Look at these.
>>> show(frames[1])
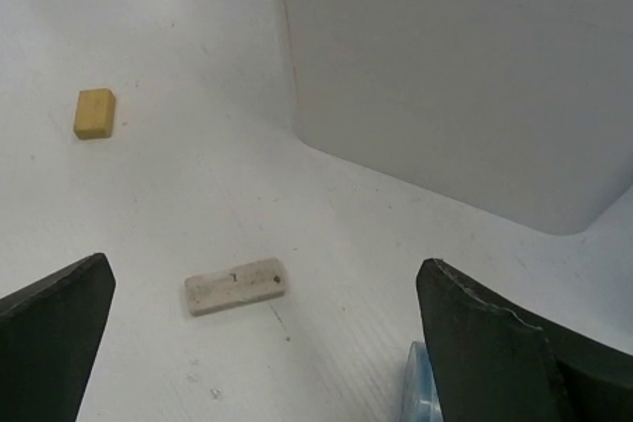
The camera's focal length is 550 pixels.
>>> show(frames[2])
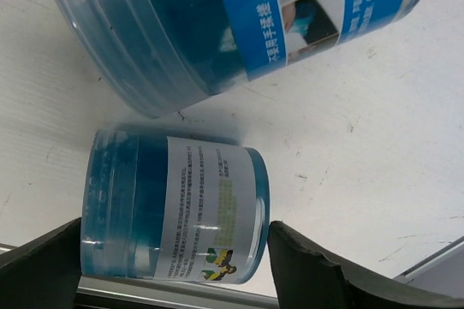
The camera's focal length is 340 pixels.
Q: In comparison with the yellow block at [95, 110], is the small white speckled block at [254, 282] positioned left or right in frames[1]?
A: right
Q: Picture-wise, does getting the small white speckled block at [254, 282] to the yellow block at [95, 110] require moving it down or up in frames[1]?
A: up
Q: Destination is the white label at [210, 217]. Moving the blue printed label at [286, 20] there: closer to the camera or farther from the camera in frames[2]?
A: farther
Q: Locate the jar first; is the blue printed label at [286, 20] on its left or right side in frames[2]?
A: right
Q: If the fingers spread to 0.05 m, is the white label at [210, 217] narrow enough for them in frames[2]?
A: Yes
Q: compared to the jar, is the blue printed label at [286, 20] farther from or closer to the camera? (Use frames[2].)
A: closer
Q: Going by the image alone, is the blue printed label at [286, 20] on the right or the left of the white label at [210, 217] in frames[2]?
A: right
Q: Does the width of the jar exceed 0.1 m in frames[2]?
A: No
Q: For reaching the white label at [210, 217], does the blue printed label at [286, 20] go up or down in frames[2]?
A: down
